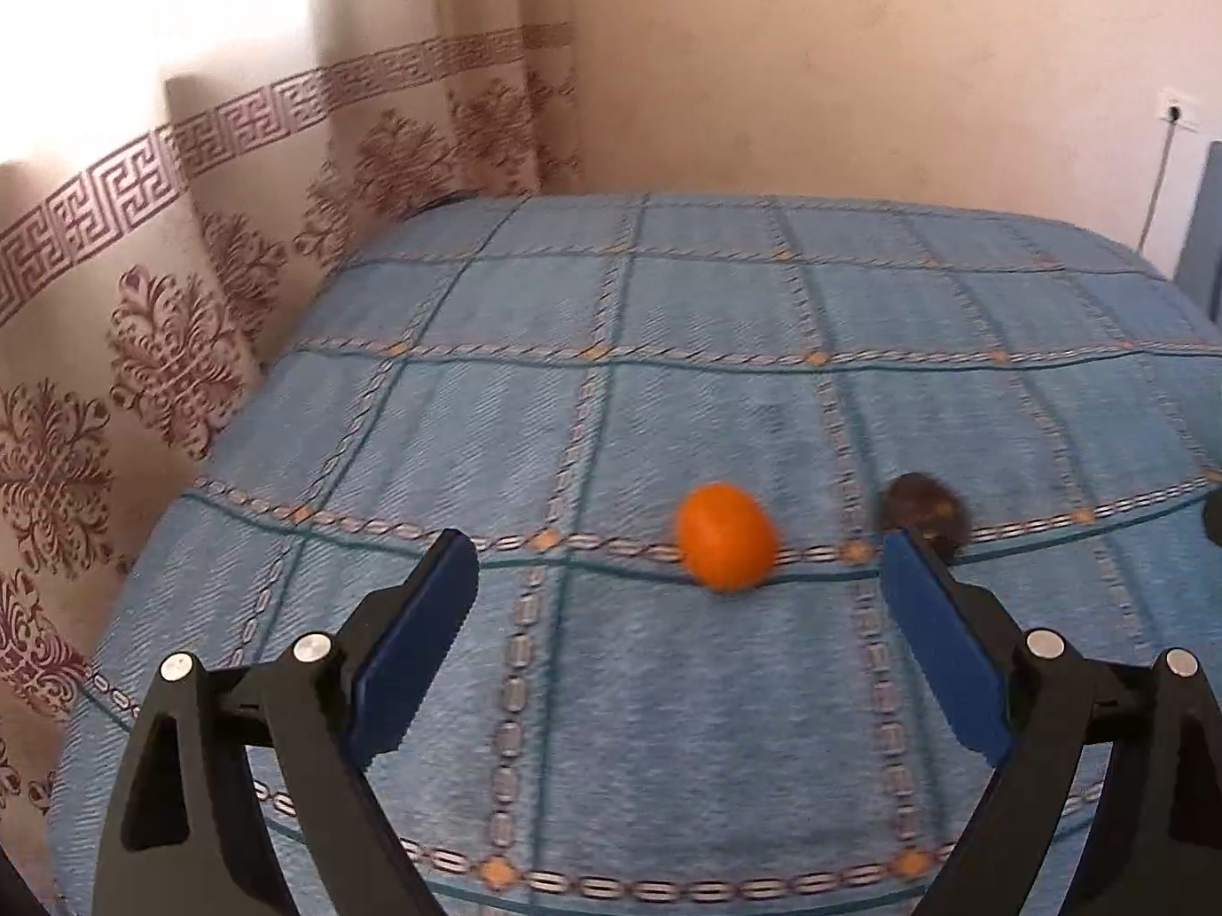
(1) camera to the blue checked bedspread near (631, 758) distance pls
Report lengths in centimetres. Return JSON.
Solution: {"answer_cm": 14.3}
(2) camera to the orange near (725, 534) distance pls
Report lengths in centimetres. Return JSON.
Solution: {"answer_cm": 18.5}
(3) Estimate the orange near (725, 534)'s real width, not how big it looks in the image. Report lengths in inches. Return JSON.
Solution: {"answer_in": 1.4}
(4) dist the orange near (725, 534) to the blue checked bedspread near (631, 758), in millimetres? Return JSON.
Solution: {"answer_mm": 85}
